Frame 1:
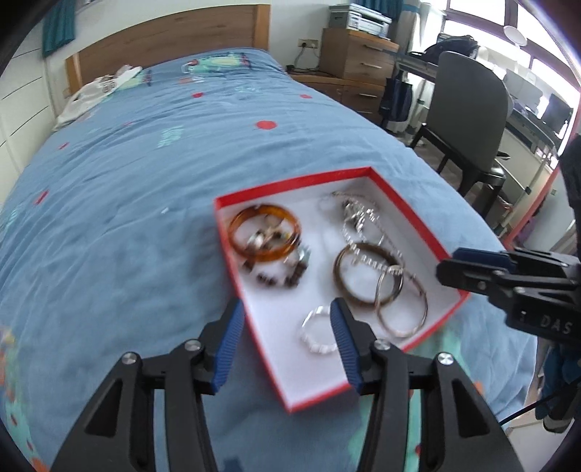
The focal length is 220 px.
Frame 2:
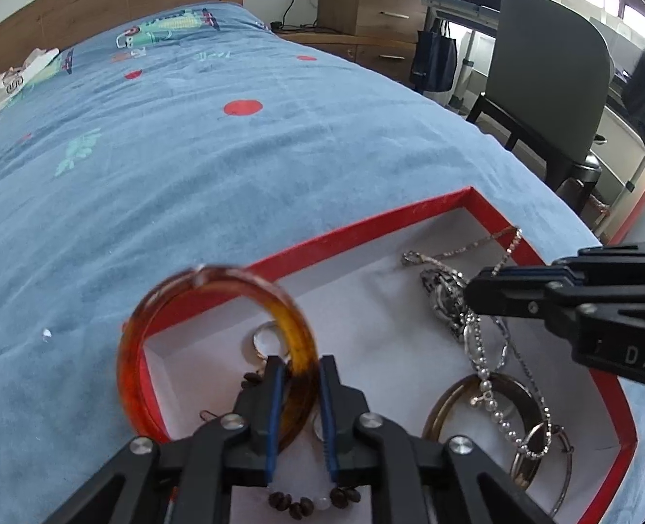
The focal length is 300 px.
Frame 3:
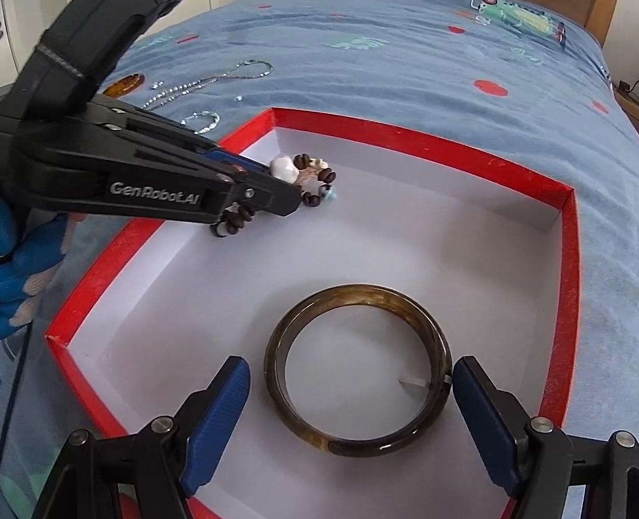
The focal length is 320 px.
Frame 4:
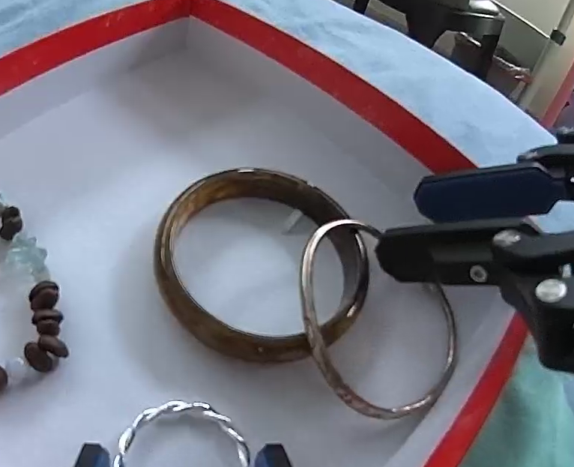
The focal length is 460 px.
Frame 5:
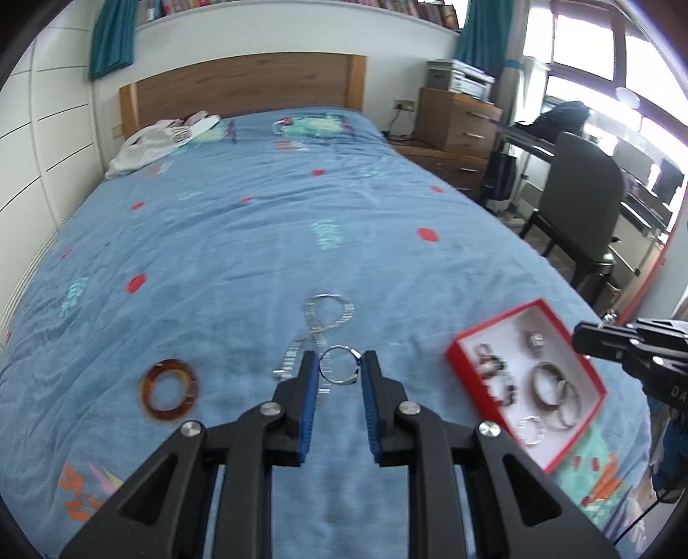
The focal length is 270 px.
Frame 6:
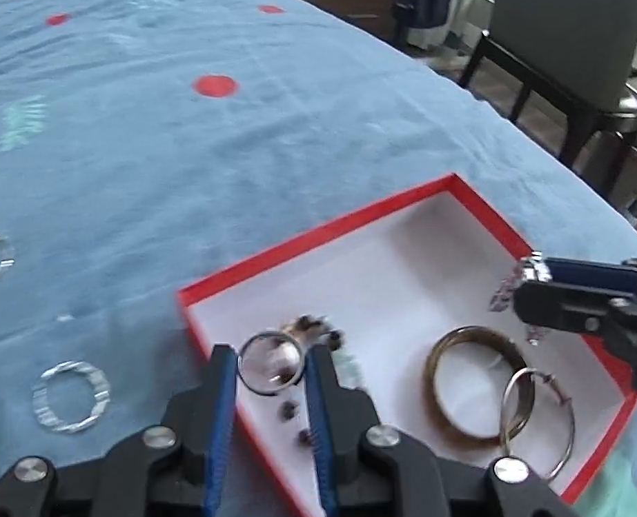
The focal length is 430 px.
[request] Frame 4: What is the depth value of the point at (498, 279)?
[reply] 10.8 centimeters
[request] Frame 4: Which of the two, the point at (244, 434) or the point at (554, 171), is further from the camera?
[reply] the point at (554, 171)
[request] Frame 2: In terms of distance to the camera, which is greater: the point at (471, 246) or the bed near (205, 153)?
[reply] the bed near (205, 153)
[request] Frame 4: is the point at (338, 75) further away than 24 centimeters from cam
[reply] no
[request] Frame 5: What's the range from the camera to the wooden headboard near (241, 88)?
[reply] 113.6 centimeters
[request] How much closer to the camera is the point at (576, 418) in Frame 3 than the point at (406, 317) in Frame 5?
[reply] 24.8 centimeters
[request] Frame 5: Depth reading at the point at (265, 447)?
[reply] 6.5 centimeters
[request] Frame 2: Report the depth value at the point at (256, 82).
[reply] 35.6 centimeters
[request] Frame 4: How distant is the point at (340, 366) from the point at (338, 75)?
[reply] 12.1 centimeters
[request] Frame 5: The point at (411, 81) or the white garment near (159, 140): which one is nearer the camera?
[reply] the white garment near (159, 140)
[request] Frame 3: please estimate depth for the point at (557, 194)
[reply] 13.6 centimeters
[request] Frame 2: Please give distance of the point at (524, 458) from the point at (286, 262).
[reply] 15.8 centimeters
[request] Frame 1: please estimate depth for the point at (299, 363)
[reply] 16.4 centimeters
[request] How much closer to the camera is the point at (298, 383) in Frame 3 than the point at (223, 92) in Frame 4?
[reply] 9.6 centimeters
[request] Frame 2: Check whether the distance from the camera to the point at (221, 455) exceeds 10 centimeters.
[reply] no
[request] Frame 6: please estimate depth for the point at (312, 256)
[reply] 25.1 centimeters
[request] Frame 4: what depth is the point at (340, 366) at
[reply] 14.3 centimeters
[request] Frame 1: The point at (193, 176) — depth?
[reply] 28.8 centimeters
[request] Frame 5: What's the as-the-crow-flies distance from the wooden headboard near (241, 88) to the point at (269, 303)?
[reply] 152.0 centimeters
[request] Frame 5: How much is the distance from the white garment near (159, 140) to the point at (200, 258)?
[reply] 101.5 centimeters
